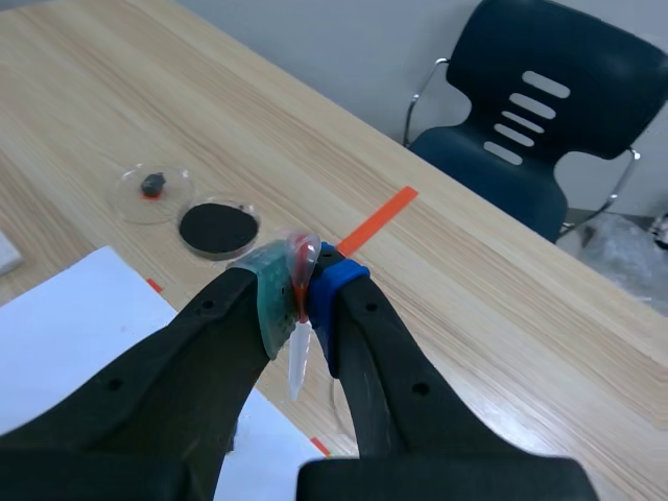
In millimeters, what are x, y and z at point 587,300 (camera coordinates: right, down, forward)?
(293, 61, 480)

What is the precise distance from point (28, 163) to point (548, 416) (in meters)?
0.615

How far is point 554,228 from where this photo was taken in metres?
0.984

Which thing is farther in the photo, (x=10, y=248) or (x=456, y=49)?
(x=456, y=49)

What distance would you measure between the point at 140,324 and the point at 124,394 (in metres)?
0.348

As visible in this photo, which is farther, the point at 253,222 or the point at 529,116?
the point at 529,116

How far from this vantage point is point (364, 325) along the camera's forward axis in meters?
0.082

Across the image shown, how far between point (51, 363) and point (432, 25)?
1020mm

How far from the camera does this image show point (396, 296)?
437mm

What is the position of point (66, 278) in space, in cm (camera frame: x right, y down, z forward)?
(-26.1, 2.8, 38.4)

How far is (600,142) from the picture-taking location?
900 mm

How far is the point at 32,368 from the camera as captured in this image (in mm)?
333

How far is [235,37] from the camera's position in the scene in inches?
40.95

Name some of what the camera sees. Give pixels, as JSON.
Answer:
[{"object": "dropper", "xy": [299, 354]}]

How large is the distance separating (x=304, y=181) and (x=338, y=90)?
72.6 cm

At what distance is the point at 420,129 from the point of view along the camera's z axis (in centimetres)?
122.0

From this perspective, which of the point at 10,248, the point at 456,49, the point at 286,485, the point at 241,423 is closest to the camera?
the point at 286,485

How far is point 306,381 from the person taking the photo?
36.8cm
